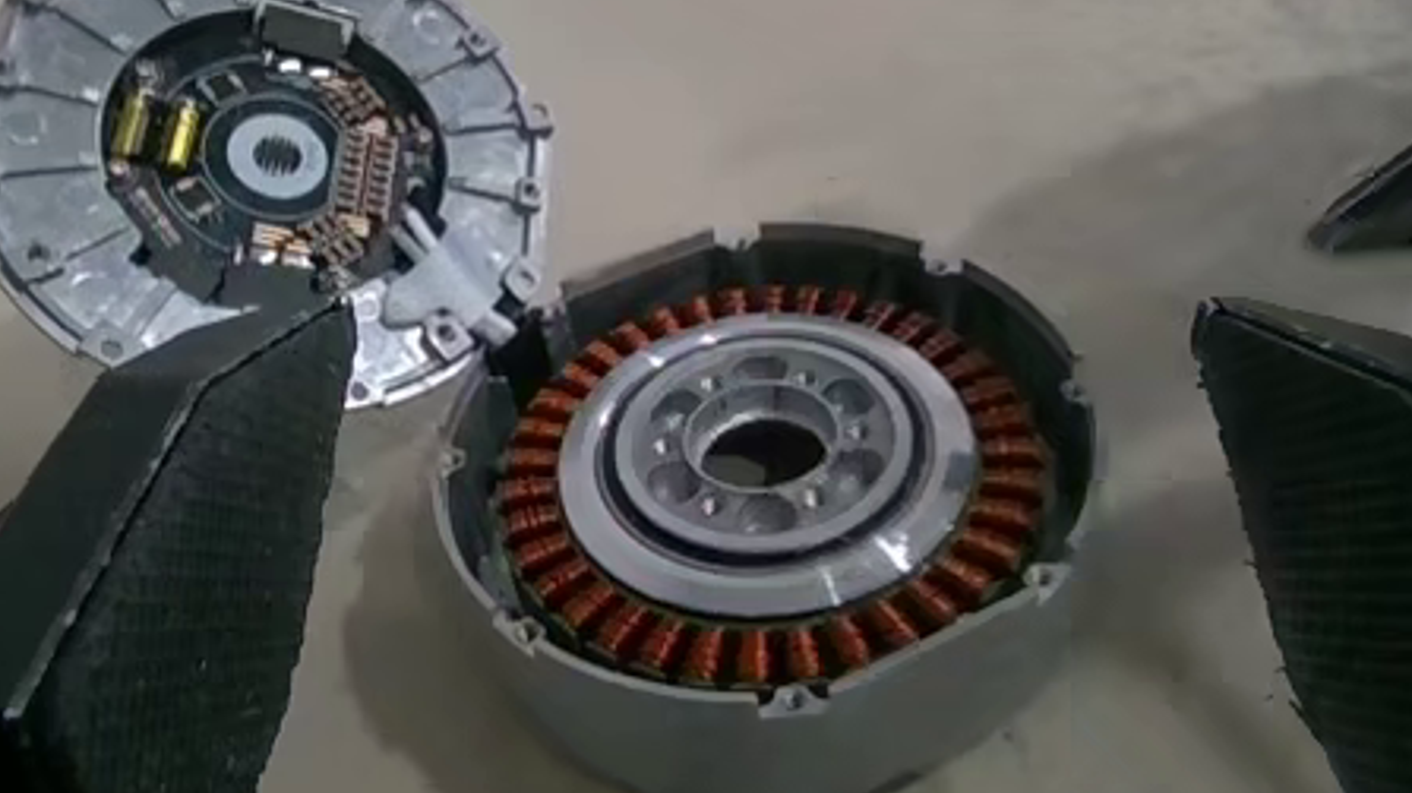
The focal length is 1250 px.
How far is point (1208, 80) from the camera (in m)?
0.281
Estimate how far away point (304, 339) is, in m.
0.093
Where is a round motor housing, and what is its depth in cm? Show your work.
Pixel: (762, 488)
Opposite edges: (446, 462), (1071, 572)
Apparent size = √((1071 − 446)² + (572 − 462)²) = 635 px
Physical size ≈ 8.7 cm
Distance = focal length × physical size / apparent size = 1250 × 8.7 / 635 = 17.1 cm
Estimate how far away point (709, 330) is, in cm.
20.1
